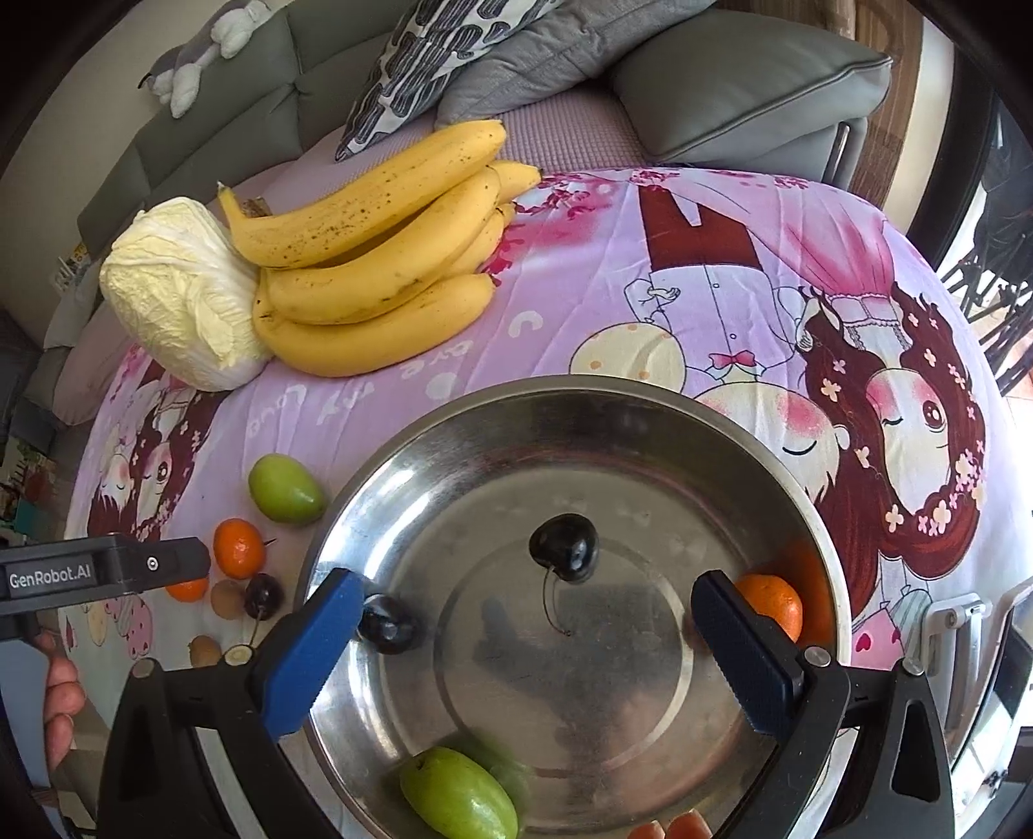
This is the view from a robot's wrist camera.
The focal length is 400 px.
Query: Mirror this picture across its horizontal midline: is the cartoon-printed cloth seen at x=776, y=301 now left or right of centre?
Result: Right
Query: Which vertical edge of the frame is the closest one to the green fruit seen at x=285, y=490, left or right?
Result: Left
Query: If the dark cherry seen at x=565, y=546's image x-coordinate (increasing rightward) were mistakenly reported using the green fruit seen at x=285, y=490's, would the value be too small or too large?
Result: Too small
